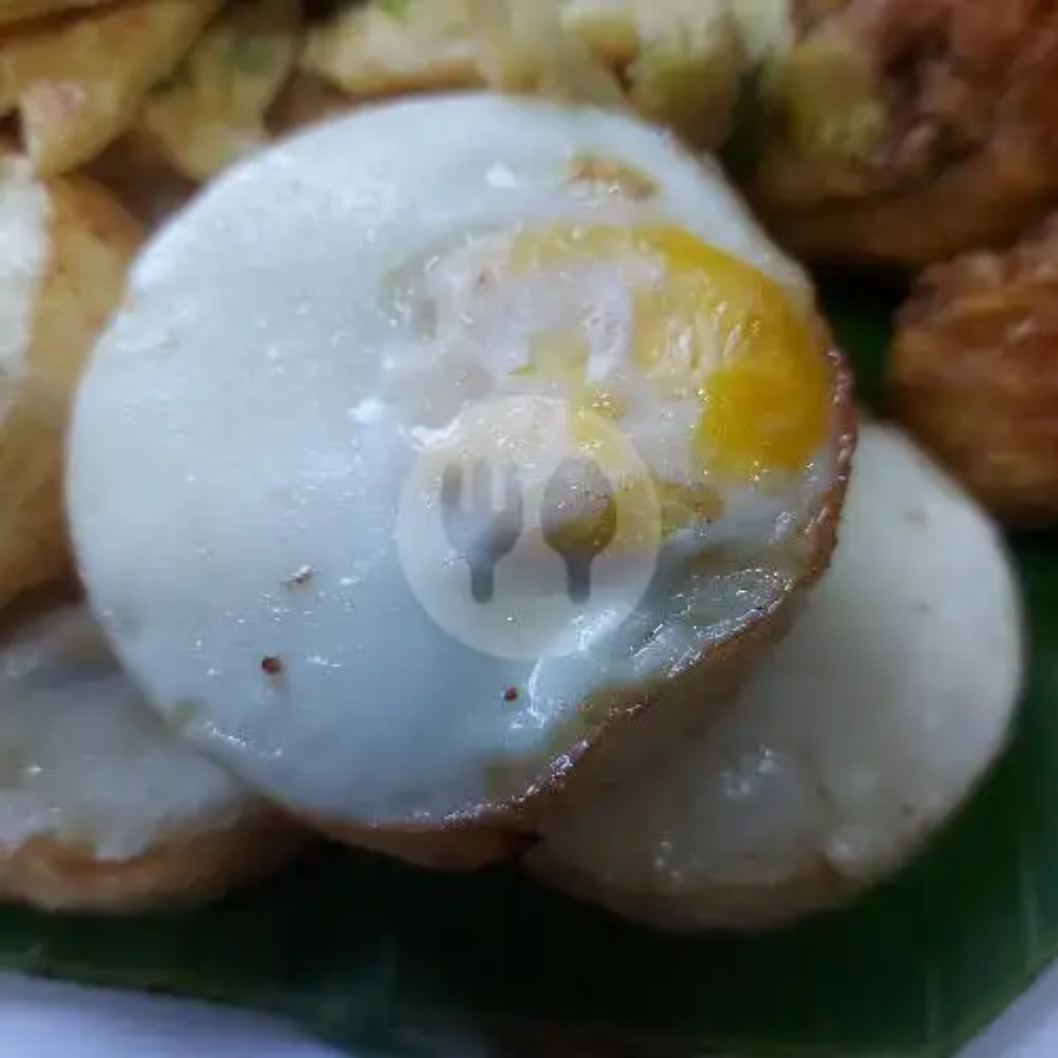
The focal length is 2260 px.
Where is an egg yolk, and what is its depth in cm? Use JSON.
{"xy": [697, 343], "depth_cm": 21.0}
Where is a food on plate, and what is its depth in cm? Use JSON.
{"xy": [384, 481], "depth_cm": 21.7}
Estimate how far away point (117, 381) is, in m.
0.225
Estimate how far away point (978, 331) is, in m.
0.264
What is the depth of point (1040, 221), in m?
0.267
